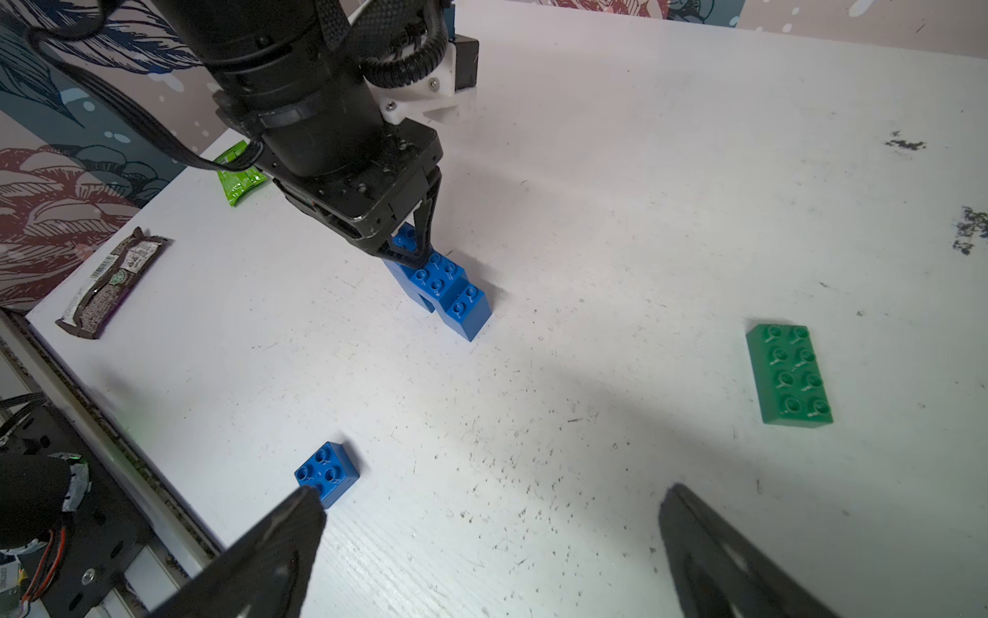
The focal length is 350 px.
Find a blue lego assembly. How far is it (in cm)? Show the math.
Location: (327, 473)
Endpoints: (312, 456), (345, 491)
Size in pixels = √((345 − 312)² + (491 − 456)²) = 48 px
Real size ≈ 3.4 cm
Distance from the camera = focal length × real size ÷ size in pixels = 350 × 3.4 ÷ 48 = 24.8 cm
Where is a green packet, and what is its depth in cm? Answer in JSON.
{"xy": [238, 181], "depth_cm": 43.9}
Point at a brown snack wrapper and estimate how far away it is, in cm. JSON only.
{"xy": [98, 299], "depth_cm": 38.1}
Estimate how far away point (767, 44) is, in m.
0.41
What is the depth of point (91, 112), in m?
0.44
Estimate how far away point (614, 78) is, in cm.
42.7
